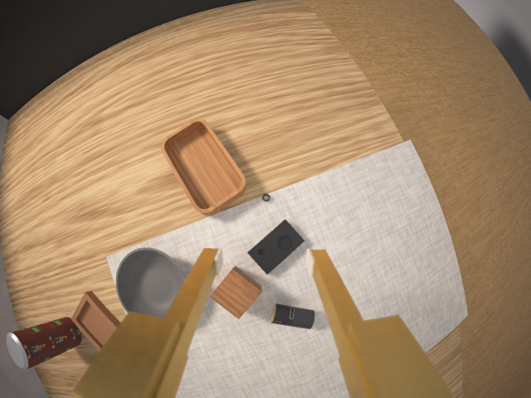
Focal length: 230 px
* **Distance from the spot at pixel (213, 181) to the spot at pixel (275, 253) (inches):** 4.9
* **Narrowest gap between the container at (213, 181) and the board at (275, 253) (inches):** 2.4
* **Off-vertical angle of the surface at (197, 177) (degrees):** 90
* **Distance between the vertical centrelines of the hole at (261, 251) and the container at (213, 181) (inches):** 5.4
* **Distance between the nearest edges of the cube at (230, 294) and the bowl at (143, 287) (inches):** 1.2
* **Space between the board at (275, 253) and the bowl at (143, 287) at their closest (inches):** 3.2
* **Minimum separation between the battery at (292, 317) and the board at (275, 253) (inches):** 1.5
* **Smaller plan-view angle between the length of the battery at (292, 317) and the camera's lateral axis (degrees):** 13
